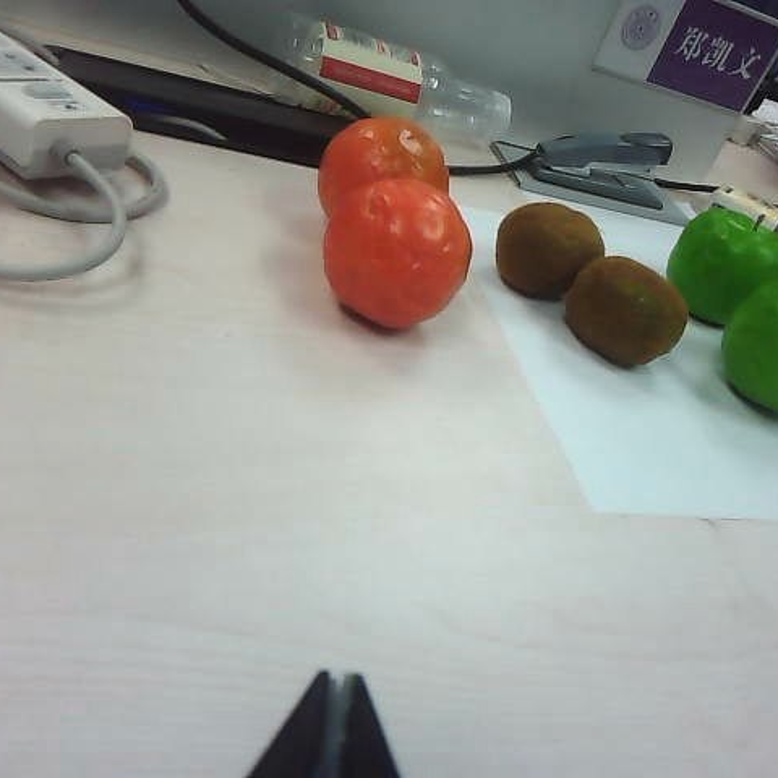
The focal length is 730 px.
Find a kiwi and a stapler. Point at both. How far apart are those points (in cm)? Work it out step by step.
Kiwi: pixel (626, 312), depth ≈ 42.2 cm
Stapler: pixel (594, 169), depth ≈ 65.2 cm
Offset across the image ≈ 15.6 cm
Depth offset = 65.2 − 42.2 = 23.0 cm
Total distance = √(offset across the image² + depth offset²) = √(15.6² + 23.0²) = 27.8 cm
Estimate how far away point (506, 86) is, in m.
0.668
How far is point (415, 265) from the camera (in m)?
0.352
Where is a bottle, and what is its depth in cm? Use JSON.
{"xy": [391, 80], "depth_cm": 57.7}
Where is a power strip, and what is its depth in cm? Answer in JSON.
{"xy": [31, 114], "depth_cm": 35.7}
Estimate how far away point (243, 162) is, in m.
0.494
